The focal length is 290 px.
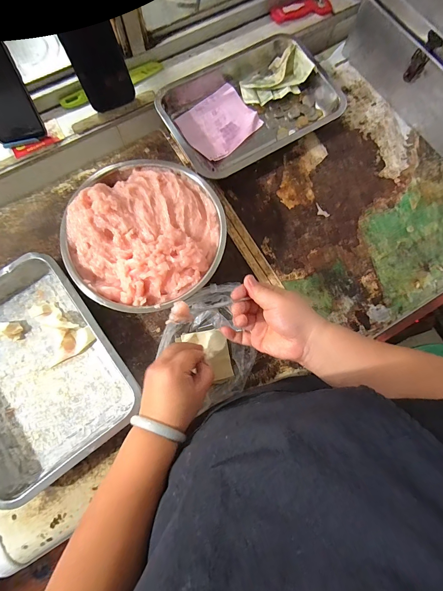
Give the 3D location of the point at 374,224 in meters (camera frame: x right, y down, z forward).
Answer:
(0.279, -0.129, 0.525)

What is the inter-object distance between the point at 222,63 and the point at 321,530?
709 mm

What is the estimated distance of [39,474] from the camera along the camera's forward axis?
42.5 centimetres

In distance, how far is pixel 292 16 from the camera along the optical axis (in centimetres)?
57.4

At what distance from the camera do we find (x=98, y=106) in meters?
0.51

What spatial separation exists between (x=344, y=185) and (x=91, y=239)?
0.45 m

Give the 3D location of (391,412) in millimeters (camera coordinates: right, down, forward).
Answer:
(123, 84, 208)

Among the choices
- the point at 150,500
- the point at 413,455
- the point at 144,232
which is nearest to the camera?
the point at 413,455

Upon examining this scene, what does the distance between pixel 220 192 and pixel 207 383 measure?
1.120ft

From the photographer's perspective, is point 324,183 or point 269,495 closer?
point 269,495

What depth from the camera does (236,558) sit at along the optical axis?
6.98 inches

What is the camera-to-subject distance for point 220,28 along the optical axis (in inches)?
22.09

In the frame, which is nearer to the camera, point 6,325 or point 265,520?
point 265,520

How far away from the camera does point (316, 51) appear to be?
625mm

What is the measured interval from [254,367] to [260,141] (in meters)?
0.42

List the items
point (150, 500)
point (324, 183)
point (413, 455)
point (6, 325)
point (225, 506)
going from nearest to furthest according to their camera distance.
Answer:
point (413, 455)
point (225, 506)
point (150, 500)
point (6, 325)
point (324, 183)

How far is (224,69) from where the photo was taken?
0.56m

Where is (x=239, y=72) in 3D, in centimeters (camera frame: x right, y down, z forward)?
(3.7, -44.6, 57.5)

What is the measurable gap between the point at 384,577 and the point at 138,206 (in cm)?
43.4

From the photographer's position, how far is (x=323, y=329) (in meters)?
0.35

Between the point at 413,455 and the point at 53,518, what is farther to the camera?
the point at 53,518

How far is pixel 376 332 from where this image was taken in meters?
0.50

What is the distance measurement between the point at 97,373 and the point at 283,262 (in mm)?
362
